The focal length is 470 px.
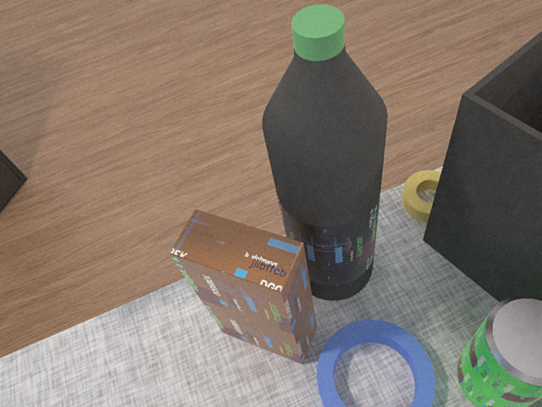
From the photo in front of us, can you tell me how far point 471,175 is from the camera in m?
0.39

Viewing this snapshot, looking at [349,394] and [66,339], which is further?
[66,339]

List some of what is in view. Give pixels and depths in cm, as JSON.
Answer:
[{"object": "box", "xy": [250, 282], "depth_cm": 32.6}, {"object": "bottle", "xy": [327, 154], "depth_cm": 30.5}]

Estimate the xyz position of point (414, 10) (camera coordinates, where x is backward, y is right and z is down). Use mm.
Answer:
(-1749, 531, -713)

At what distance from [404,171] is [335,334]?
3.234ft

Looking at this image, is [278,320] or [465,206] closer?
[278,320]

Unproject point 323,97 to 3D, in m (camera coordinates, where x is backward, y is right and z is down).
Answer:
(-0.287, 0.032, -0.064)

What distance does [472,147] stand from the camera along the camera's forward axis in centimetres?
37.0

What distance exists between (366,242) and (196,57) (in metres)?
1.52

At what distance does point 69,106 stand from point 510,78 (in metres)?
1.65

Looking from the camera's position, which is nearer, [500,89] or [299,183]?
[299,183]

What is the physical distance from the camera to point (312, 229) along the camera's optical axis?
381mm

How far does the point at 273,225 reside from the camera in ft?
4.34

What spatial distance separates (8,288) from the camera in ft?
4.36

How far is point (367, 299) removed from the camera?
0.50m

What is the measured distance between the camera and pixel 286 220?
15.84 inches

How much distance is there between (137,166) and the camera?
1512 mm

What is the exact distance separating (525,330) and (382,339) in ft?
0.47
